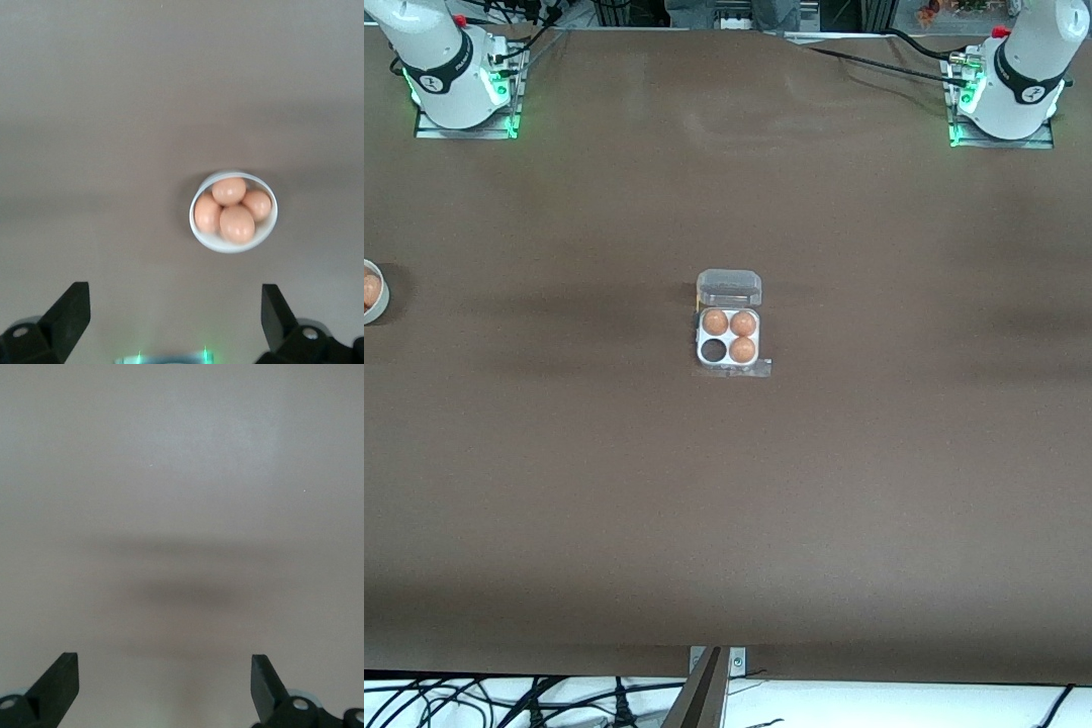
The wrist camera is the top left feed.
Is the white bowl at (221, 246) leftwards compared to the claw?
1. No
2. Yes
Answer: 1
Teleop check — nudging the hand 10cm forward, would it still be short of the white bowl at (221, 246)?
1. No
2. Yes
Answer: 2
